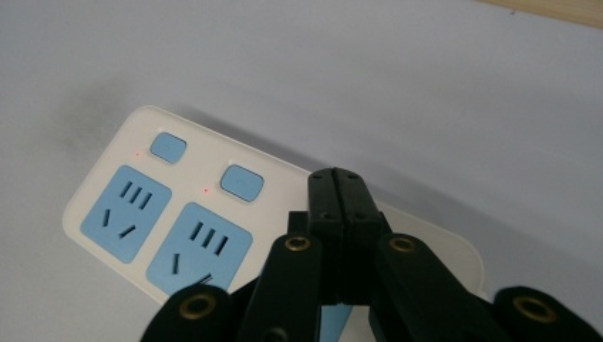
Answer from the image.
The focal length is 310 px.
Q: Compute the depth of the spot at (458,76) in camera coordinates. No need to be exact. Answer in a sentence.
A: It's roughly 15 centimeters from the lens.
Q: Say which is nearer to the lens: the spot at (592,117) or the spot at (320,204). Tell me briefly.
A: The spot at (320,204).
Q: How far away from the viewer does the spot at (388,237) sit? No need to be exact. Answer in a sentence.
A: The spot at (388,237) sits about 7 centimeters away.
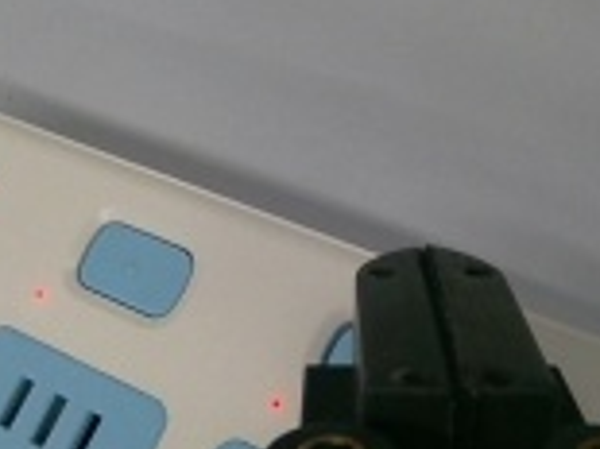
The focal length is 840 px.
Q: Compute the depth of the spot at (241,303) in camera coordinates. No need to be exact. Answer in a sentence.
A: It's roughly 12 centimeters from the lens.
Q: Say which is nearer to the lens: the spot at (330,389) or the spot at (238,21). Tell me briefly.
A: The spot at (330,389).
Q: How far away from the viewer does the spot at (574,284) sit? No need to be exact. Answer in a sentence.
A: The spot at (574,284) sits about 14 centimeters away.
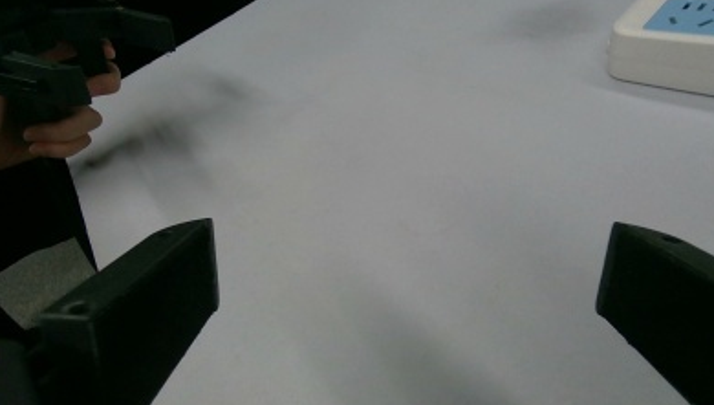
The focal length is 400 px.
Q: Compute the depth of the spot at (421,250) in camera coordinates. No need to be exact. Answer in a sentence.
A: It's roughly 19 centimeters from the lens.
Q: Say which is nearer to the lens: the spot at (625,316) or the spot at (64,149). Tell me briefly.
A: The spot at (625,316).
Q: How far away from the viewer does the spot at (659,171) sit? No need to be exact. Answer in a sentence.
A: The spot at (659,171) sits about 17 centimeters away.
